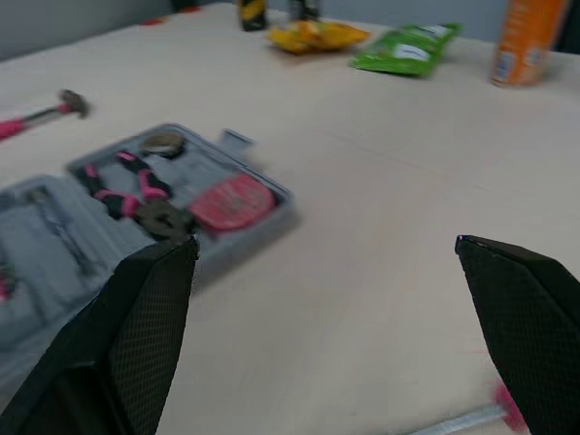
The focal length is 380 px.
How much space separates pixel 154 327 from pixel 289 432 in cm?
12.8

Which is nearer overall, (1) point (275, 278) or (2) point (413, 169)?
(1) point (275, 278)

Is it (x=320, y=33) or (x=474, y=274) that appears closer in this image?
(x=474, y=274)

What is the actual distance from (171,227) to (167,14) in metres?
0.80

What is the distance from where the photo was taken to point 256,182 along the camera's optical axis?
0.989 feet

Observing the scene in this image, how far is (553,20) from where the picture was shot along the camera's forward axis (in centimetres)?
40.3

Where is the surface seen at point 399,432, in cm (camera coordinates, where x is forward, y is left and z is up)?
(16.6, -4.9, -9.6)

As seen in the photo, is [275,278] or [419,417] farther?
[275,278]

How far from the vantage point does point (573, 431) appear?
0.200 ft

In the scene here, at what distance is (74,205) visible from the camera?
30.1cm

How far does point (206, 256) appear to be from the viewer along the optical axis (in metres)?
0.24

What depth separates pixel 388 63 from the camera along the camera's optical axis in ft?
1.66

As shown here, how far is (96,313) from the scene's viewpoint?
64 millimetres

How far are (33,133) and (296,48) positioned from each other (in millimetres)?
360

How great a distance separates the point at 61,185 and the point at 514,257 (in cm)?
34.7

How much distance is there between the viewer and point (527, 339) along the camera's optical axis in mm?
72

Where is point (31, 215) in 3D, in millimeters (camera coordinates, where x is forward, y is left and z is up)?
(304, 211, 2)

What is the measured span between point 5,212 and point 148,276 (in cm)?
32.0

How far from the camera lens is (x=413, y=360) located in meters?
0.19

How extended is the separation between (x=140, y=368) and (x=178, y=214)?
0.22 m

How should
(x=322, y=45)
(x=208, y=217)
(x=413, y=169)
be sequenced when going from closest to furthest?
(x=208, y=217)
(x=413, y=169)
(x=322, y=45)

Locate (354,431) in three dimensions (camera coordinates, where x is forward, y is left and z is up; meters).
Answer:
(0.168, -0.029, -0.097)

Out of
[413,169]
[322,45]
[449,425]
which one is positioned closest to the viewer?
[449,425]
